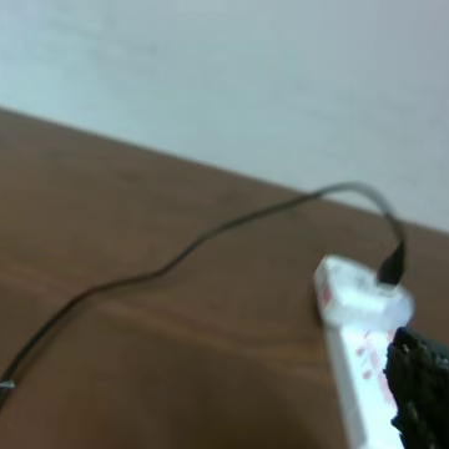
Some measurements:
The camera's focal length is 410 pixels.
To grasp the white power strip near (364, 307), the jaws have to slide right.
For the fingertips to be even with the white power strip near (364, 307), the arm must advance 195 mm.
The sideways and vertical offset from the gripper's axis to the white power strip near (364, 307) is 152 mm right and 125 mm down.
